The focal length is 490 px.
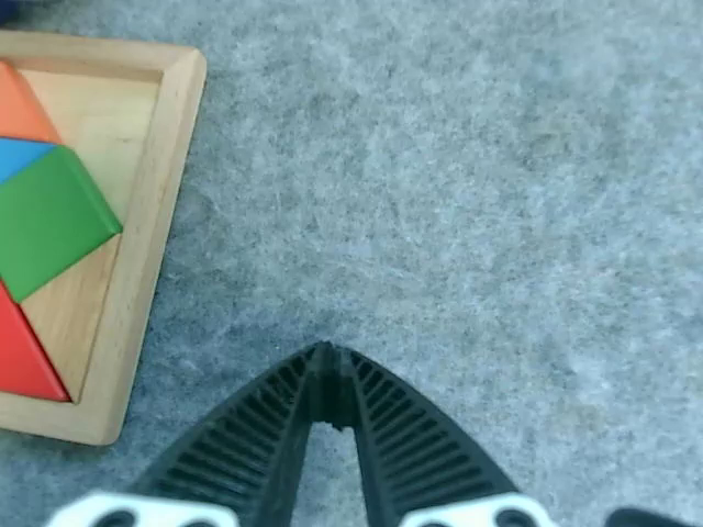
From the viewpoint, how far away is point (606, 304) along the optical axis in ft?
0.46

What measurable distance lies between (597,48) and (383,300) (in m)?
0.10

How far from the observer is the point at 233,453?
90 mm

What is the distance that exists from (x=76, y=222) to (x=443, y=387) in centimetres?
11.5

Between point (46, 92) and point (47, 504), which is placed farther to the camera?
point (46, 92)

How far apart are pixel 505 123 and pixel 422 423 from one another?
0.318 feet

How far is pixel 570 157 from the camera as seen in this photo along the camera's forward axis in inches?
5.83

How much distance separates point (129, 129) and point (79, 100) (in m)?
0.02

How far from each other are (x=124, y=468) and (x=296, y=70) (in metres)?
0.13

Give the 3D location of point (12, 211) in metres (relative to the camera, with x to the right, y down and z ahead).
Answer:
(-0.103, -0.015, 0.145)

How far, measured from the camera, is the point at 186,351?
14.5 centimetres

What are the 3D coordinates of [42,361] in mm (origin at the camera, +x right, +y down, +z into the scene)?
(-89, 27, 137)

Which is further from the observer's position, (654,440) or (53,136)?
(53,136)

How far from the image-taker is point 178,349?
145 mm

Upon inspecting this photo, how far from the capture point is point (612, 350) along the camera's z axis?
0.14 metres

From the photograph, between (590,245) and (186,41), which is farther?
(186,41)

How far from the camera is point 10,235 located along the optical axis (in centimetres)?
14.4

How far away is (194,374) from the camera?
0.14 m

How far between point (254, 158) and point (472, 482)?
0.11 metres

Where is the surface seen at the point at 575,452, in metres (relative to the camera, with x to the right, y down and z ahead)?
(0.056, 0.050, 0.132)

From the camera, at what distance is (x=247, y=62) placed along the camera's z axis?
16.2cm
